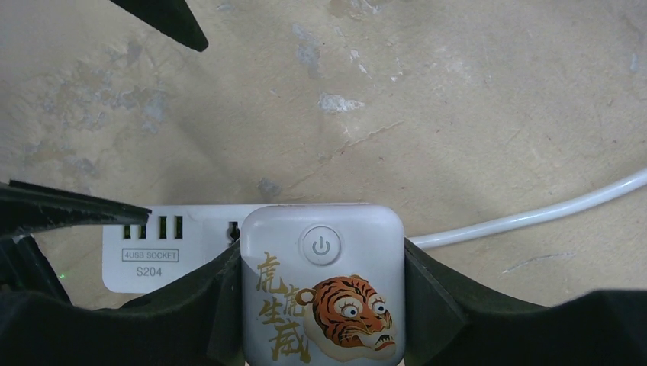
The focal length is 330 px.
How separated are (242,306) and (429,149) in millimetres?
134

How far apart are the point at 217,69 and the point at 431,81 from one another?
144 mm

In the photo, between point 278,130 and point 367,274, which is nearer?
point 367,274

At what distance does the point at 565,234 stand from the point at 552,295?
3.3 centimetres

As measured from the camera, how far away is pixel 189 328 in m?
0.074

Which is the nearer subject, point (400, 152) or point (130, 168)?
point (400, 152)

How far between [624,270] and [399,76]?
15.7cm

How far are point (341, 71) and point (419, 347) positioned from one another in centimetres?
16.3

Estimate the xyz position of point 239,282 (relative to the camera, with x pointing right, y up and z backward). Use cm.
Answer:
(-3.1, -3.3, -11.4)

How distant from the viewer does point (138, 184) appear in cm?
24.2

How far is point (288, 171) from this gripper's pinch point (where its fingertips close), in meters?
0.079

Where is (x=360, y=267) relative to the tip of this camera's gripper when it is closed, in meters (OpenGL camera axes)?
(0.012, 0.000, 0.039)

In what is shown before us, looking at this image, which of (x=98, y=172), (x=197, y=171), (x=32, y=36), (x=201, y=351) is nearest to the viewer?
(x=201, y=351)

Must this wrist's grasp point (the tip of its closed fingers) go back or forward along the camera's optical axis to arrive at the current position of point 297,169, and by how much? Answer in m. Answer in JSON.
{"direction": "forward", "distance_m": 0.064}

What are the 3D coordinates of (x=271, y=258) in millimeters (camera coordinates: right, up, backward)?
(-19, -23, -110)

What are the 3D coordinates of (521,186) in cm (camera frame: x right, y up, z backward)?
(10.5, 0.1, -18.0)

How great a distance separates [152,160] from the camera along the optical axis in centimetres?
24.0

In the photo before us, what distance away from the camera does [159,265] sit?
7.16 inches

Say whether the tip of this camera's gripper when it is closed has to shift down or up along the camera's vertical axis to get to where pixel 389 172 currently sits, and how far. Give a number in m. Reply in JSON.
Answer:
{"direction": "up", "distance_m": 0.035}

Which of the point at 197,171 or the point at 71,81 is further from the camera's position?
the point at 71,81

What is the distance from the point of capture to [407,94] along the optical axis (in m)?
0.198

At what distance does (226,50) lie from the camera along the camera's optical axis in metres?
0.229

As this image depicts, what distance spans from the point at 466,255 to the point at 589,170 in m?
0.077

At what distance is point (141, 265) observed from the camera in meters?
0.183

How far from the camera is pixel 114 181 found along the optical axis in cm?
24.8

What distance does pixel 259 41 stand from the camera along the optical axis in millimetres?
224

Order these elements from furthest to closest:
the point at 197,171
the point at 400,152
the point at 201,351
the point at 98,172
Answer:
the point at 98,172 > the point at 197,171 > the point at 400,152 > the point at 201,351
